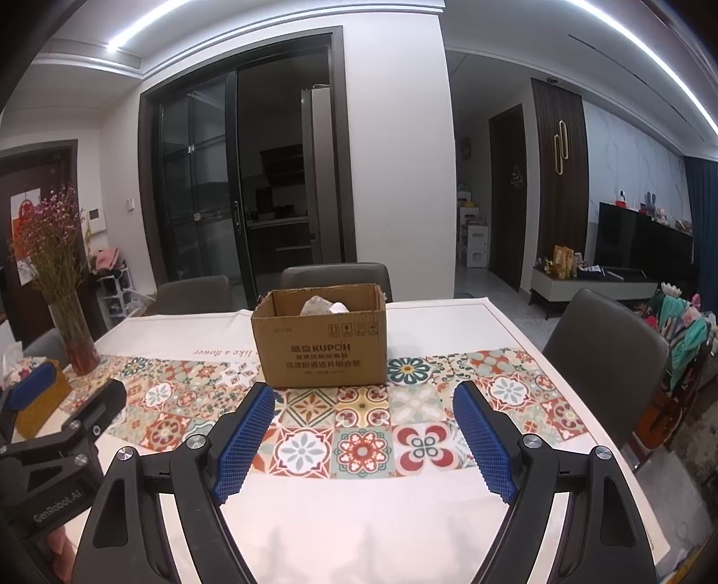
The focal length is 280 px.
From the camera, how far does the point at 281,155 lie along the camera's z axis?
3.18 meters

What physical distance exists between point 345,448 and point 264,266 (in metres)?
3.61

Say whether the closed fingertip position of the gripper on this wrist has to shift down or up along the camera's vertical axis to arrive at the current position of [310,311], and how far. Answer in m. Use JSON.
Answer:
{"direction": "up", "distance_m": 0.033}

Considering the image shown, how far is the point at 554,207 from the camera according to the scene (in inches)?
80.33

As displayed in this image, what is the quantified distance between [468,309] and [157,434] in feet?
2.74

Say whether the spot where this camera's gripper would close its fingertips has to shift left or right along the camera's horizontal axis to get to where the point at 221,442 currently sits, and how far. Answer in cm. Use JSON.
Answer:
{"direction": "left", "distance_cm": 4.6}

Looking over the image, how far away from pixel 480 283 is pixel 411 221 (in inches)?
75.44

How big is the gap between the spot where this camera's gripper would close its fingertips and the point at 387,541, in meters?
0.26

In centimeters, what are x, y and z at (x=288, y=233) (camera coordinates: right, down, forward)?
(-97.7, -99.2, 344.9)

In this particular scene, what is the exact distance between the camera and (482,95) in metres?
2.47

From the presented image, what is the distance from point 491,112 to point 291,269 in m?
3.46

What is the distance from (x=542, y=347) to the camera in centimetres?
175.5

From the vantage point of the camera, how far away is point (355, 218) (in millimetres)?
1509

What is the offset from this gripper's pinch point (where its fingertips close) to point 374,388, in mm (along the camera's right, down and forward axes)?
(19, 109, 367)

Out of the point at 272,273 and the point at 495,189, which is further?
the point at 272,273

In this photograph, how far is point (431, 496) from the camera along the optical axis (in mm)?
287

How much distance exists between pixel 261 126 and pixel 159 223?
2.29 m

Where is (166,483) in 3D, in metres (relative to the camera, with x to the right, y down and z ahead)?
(-0.060, 0.053, 0.056)

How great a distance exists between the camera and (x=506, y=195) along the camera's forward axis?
2800 mm

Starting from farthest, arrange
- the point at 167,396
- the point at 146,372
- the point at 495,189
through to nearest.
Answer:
1. the point at 495,189
2. the point at 146,372
3. the point at 167,396

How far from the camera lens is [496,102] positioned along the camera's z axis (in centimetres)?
237.1

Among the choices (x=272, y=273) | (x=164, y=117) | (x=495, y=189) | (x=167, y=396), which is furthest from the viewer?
(x=272, y=273)

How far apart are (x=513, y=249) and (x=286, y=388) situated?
10.120 feet

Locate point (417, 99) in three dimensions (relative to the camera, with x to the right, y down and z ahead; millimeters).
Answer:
(304, -1171, 1202)

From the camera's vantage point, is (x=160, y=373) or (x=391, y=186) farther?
(x=391, y=186)

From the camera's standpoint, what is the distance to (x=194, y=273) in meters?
1.79
